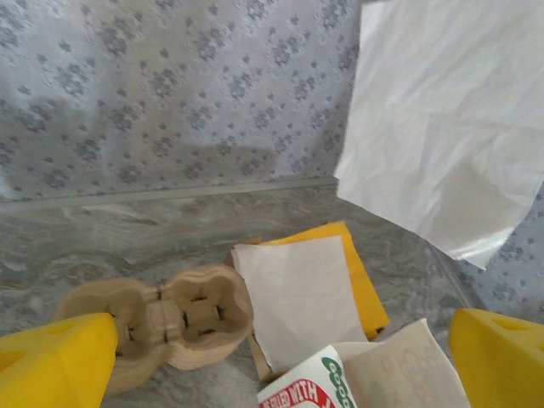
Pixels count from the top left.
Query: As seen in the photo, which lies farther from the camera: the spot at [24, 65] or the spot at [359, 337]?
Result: spot at [359, 337]
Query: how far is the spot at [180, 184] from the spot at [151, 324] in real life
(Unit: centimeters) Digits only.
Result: 35.3
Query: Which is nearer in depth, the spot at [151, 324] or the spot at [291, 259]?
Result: spot at [151, 324]
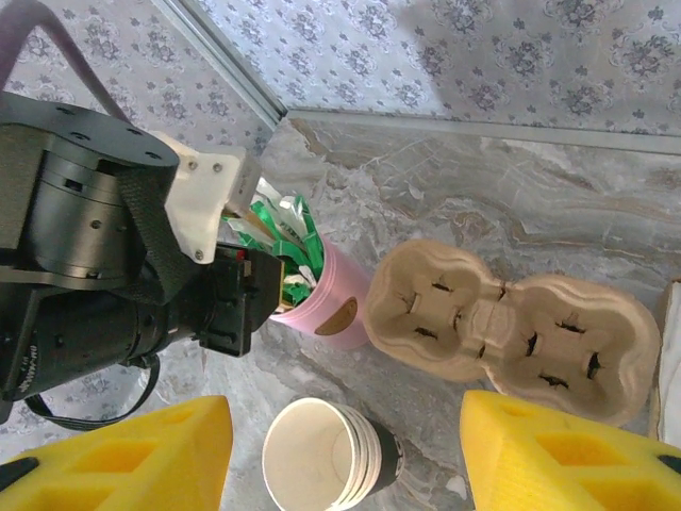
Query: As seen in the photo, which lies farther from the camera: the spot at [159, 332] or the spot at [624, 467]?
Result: spot at [159, 332]
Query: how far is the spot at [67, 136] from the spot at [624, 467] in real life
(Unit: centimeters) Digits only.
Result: 17.7
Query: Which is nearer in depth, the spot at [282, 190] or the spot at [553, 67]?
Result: spot at [553, 67]
